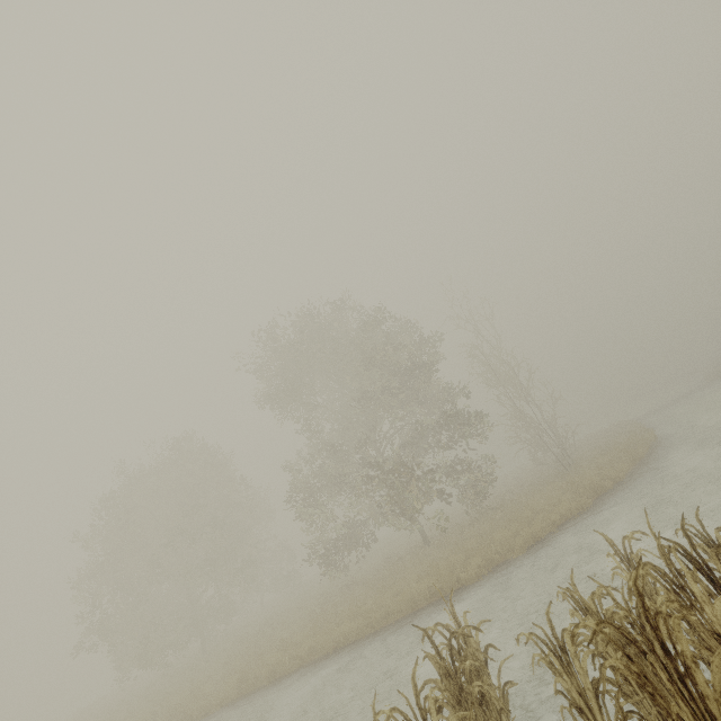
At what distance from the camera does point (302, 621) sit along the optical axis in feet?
58.6

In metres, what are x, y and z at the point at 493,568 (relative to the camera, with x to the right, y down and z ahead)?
(4.56, 7.09, 12.30)

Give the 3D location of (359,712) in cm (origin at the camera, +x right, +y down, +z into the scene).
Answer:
(-1, 762, 780)

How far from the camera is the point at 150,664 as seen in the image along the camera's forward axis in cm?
2119

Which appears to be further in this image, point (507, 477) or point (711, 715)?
point (507, 477)

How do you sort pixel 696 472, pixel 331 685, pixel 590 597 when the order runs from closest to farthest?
pixel 590 597
pixel 331 685
pixel 696 472

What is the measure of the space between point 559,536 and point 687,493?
3856mm

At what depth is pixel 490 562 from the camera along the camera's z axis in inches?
497

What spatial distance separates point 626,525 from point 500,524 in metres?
7.59

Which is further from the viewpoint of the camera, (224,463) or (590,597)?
(224,463)

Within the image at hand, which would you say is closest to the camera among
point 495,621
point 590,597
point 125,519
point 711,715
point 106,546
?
point 711,715

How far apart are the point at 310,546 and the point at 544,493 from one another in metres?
13.3

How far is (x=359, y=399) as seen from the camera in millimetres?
19750

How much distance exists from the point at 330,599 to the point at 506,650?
15.7m

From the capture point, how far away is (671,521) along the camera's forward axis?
9.08 meters

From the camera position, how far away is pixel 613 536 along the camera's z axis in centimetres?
995

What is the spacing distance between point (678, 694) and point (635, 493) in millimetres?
12456

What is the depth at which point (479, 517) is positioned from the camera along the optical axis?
20344 mm

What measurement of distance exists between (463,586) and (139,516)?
24226mm

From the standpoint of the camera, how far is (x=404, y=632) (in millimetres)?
10828

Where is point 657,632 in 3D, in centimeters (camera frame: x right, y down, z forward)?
(220, 201, 267)

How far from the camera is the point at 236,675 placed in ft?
43.8

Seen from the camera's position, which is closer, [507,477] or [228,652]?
[228,652]
